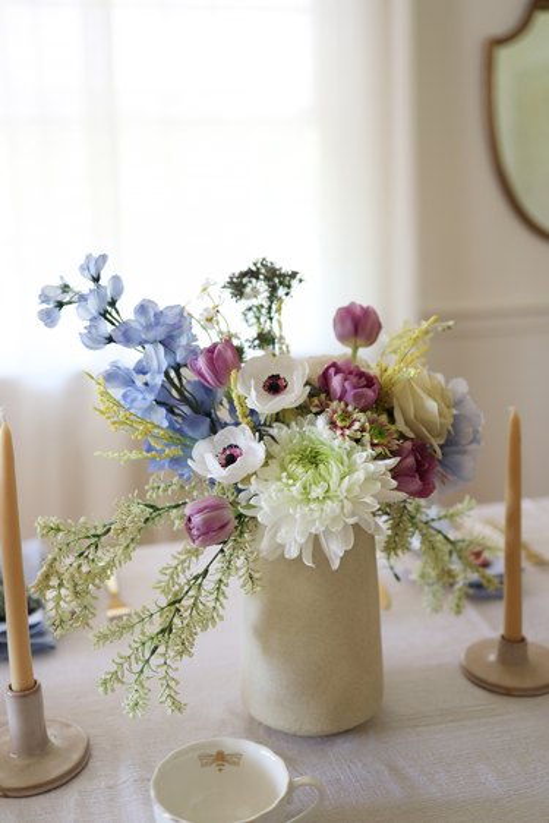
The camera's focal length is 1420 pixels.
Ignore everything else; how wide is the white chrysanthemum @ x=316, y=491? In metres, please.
0.13

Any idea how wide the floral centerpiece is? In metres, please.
0.42

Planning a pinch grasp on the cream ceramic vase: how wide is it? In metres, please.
0.14

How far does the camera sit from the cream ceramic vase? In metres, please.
1.37

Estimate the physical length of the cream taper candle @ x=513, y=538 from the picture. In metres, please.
0.24

